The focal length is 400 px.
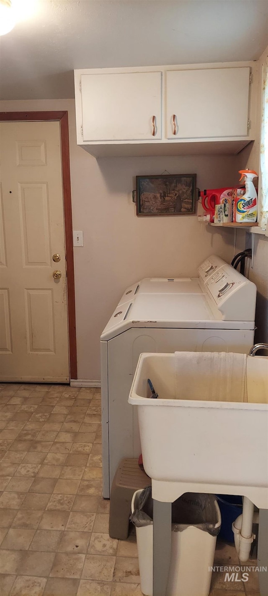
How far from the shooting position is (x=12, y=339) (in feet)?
10.6

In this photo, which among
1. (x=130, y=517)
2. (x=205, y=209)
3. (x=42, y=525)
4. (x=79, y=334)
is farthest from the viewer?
(x=79, y=334)

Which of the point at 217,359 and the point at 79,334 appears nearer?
the point at 217,359

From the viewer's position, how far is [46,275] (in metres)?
3.11

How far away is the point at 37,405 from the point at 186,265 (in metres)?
1.49

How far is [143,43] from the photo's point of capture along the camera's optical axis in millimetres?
1920

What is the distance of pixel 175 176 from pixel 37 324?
1.56m

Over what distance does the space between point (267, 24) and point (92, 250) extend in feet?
5.75

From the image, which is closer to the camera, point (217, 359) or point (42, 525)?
point (217, 359)

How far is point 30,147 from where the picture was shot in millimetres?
2947

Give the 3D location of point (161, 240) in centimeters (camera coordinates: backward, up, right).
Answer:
(-293, 42, 20)

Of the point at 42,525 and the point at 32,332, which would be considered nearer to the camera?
the point at 42,525

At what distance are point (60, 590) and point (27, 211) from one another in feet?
7.88

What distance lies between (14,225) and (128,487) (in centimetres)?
214

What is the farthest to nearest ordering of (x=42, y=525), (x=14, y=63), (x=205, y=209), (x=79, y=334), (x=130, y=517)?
(x=79, y=334) > (x=205, y=209) > (x=14, y=63) > (x=42, y=525) > (x=130, y=517)

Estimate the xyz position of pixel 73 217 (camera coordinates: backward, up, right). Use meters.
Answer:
(-2.97, 0.60, -0.45)

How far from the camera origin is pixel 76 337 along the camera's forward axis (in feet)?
10.3

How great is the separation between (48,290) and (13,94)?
55.0 inches

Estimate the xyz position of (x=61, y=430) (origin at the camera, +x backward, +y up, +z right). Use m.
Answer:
(-2.55, -0.85, -0.46)

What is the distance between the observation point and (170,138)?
2.25 m

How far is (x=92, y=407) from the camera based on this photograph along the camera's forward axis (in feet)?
9.37

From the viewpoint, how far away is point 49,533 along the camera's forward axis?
173 cm

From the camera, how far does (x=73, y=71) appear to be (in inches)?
88.9
